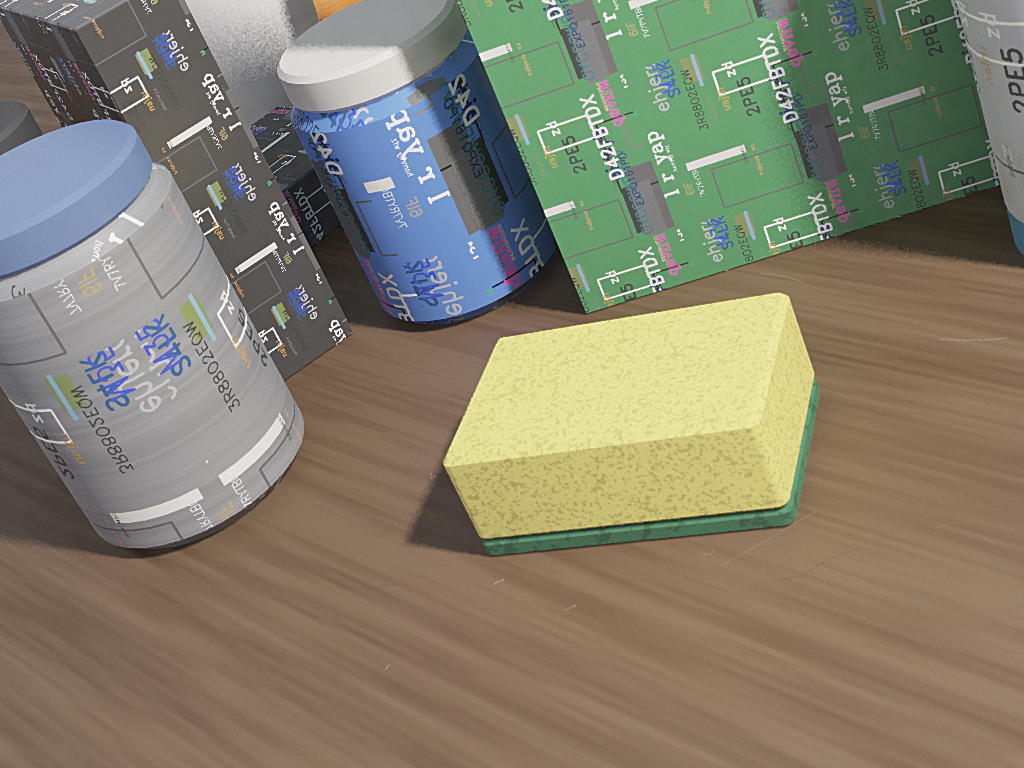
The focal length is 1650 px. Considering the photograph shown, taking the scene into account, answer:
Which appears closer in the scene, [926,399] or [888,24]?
[926,399]

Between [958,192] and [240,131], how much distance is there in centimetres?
25.5

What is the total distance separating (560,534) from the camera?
0.487 metres

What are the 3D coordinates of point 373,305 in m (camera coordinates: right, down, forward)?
(-0.056, -0.031, 0.663)

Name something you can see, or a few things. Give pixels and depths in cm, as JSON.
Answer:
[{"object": "sponge", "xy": [639, 429], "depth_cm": 45.8}]

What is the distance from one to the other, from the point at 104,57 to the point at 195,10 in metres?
0.224

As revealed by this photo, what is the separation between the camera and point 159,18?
1.875 feet

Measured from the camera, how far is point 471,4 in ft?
1.744

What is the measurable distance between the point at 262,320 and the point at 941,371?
260mm

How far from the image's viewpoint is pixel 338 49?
0.588 metres

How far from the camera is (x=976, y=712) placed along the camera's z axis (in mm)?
385

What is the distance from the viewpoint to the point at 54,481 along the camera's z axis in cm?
64.2

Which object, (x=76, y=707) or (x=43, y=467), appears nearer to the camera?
(x=76, y=707)

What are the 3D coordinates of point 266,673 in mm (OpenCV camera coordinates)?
(-73, 87, 495)

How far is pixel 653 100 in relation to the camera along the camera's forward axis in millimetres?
549

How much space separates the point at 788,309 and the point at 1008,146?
85 millimetres

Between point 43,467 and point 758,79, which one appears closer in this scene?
point 758,79

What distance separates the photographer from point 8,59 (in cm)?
117.8
